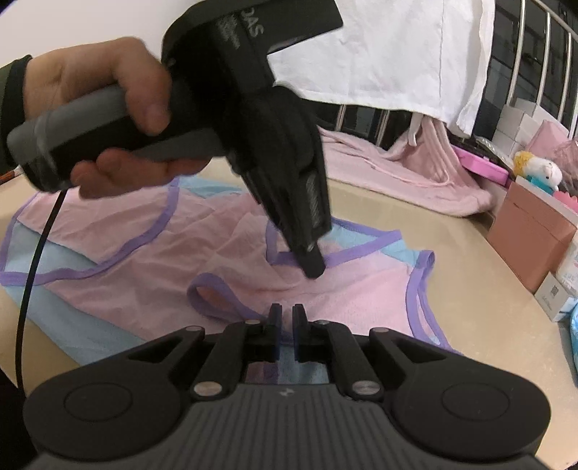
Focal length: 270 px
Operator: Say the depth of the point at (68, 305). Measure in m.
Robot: Close to 0.138 meters.
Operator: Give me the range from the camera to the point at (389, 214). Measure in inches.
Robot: It's roughly 16.0 inches from the lens.
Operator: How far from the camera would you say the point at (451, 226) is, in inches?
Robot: Looks like 17.2 inches.
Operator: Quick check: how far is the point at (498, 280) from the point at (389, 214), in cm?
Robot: That's roughly 20.2 centimeters.
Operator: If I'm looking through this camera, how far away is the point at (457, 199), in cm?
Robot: Roughly 50.8 centimeters from the viewpoint.
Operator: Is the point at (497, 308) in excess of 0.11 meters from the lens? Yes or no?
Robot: yes
